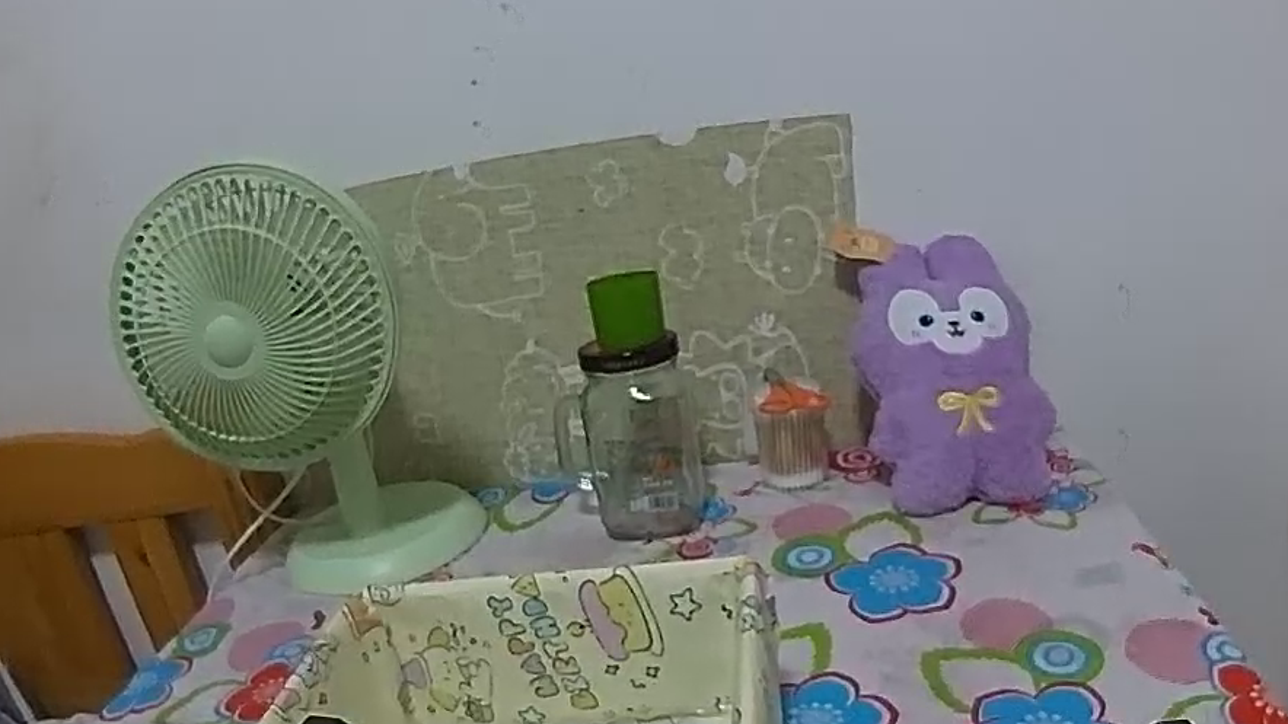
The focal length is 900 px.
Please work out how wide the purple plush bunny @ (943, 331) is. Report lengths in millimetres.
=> Just about 118 millimetres.
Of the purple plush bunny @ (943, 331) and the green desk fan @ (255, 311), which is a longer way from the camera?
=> The more distant is the purple plush bunny.
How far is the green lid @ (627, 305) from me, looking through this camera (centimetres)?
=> 60.2 centimetres, roughly.
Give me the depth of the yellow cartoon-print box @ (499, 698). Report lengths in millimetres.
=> That's 414 millimetres.
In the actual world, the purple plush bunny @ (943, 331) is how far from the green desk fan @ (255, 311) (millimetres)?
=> Somewhere around 473 millimetres.
